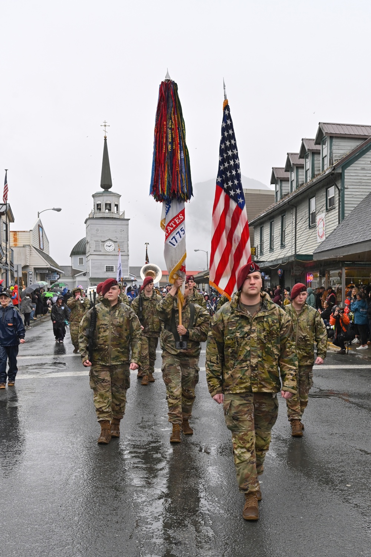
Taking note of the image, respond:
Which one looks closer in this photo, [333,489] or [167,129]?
[333,489]

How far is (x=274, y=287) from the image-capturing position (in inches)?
1182

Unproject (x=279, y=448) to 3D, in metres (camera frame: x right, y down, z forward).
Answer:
(1.08, 1.94, 5.94)

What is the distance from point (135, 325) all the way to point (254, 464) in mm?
2795

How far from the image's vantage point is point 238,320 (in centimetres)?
441

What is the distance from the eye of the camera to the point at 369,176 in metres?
21.9

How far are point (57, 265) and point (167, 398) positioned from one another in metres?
66.9

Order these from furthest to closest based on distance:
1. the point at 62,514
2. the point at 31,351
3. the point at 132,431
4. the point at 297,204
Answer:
the point at 297,204 → the point at 31,351 → the point at 132,431 → the point at 62,514

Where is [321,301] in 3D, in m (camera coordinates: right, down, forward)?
(5.12, 0.87, 19.45)

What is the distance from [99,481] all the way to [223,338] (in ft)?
6.20

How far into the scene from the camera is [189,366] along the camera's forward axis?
258 inches

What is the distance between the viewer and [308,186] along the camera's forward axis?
23719 millimetres

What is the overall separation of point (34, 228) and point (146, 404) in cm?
5208

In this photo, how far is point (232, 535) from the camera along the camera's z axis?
3.85m

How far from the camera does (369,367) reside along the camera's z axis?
1188 cm

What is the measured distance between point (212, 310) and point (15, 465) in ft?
72.4

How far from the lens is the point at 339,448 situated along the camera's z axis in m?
5.89

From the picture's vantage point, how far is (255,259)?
114ft

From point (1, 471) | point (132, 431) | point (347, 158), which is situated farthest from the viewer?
point (347, 158)

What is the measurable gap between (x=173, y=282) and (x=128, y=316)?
0.76m

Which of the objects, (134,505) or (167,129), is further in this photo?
(167,129)

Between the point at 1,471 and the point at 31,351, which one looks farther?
the point at 31,351

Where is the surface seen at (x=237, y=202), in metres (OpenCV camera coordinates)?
(0.82, -1.18, 8.13)
